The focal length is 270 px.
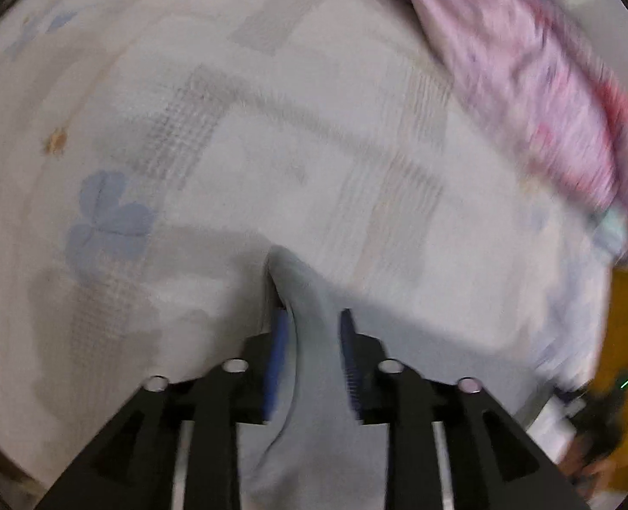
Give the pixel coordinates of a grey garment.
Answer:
[312, 403]

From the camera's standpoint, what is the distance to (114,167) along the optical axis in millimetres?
164

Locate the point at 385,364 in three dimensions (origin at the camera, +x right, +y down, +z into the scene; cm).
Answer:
(2.3, 3.6, 7.8)

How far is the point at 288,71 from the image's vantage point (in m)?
0.213

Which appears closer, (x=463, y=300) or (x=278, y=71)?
(x=278, y=71)

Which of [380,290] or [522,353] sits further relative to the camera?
[522,353]

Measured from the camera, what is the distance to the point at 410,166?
249mm

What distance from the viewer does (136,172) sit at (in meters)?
0.171

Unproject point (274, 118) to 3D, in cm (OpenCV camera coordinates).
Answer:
(-3.4, -11.9, 20.7)

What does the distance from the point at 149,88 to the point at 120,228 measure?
0.133 m

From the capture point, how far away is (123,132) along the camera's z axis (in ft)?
0.545

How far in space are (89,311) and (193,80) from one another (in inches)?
8.71

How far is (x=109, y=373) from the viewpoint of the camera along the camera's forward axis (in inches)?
6.14

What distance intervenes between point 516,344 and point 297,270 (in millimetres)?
350

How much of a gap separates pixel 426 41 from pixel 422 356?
0.430 m

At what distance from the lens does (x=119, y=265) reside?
165mm

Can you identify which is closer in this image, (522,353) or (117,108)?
(117,108)

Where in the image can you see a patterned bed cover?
[312,153]

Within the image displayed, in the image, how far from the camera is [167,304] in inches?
6.89
